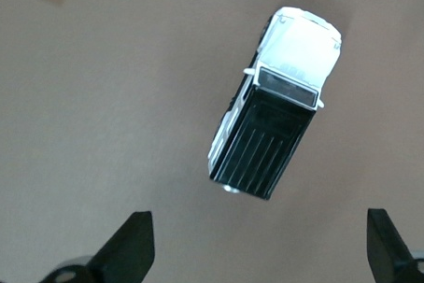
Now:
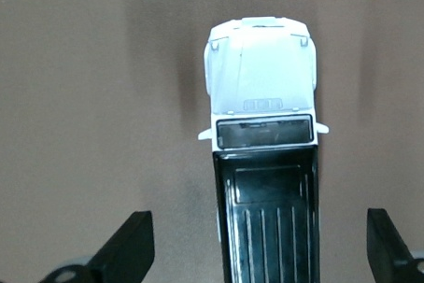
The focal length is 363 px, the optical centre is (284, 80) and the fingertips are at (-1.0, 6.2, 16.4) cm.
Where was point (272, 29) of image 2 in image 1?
[321, 27]
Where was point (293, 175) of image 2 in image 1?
[292, 121]
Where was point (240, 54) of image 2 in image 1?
[295, 33]
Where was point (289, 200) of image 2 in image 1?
[282, 135]
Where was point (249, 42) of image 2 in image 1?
[304, 28]
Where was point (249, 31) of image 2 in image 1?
[307, 22]
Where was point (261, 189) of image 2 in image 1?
[270, 120]
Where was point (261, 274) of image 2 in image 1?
[239, 173]
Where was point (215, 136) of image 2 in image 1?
[257, 75]
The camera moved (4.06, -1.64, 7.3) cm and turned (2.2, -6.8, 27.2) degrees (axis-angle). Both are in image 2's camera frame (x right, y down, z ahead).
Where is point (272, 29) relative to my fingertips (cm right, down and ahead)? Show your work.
Match in image 1: (321, 27)
Lens distortion: small
Without the rotation = (321, 27) rotated by (-2.2, 6.8, -27.2) degrees = (338, 19)
Shift in x = 338 − 272 = 66 px
Pixels from centre = 338 − 284 = 54 px
Depth = (focal length × move right − pixels from centre × move ahead) / shift = (363 × 4.06 − 54 × 7.3) / 66 = (1473.78 − 394.2) / 66 = 1079.58 / 66 = 16.4 cm
Right of the camera = (x − centre x) × depth / focal length = (272 − 284) × 16.4 / 363 = -0.5 cm
Down from the camera = (y − centre y) × depth / focal length = (29 − 80) × 16.4 / 363 = -2.3 cm
From the fingertips = (right, down, depth) − fingertips = (-0.5, -2.3, 16.4) − (-1.0, 6.2, 16.4) = (0.5, -8.5, 0.0) cm
Would the fingertips close on that exact spot? no
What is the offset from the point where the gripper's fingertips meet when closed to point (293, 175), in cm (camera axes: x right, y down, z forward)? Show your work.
Match in image 1: (292, 121)
Lens distortion: small
Without the rotation = (292, 121) rotated by (-2.2, 6.8, -27.2) degrees = (356, 117)
Shift in x = 356 − 293 = 63 px
Pixels from centre = 356 − 284 = 72 px
Depth = (focal length × move right − pixels from centre × move ahead) / shift = (363 × 4.06 − 72 × 7.3) / 63 = (1473.78 − 525.6) / 63 = 948.18 / 63 = 15.1 cm
Right of the camera = (x − centre x) × depth / focal length = (293 − 284) × 15.1 / 363 = 0.4 cm
Down from the camera = (y − centre y) × depth / focal length = (175 − 80) × 15.1 / 363 = 4.0 cm
From the fingertips = (right, down, depth) − fingertips = (0.4, 4.0, 15.1) − (-1.0, 6.2, 16.4) = (1.4, -2.2, -1.3) cm
Would the fingertips close on that exact spot? no
